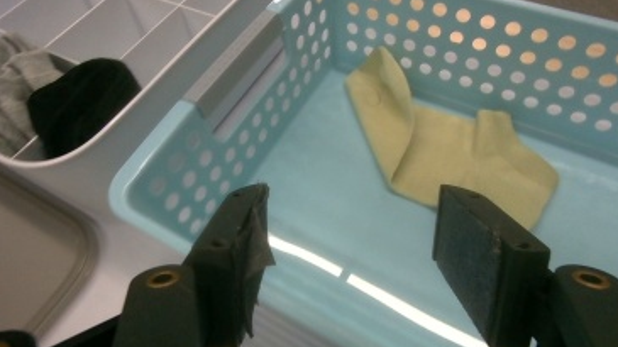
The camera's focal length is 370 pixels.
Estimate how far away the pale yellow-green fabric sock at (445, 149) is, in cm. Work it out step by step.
Actual span: about 14.8 cm
Opposite edges: (350, 98), (546, 203)
Apparent span = sqrt((546 - 350)^2 + (203 - 98)^2) = 222 px
Depth = focal length * actual span / apparent span = 370 * 14.8 / 222 = 24.7 cm
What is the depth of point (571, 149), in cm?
25.0
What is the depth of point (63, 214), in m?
0.254
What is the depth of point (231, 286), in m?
0.070
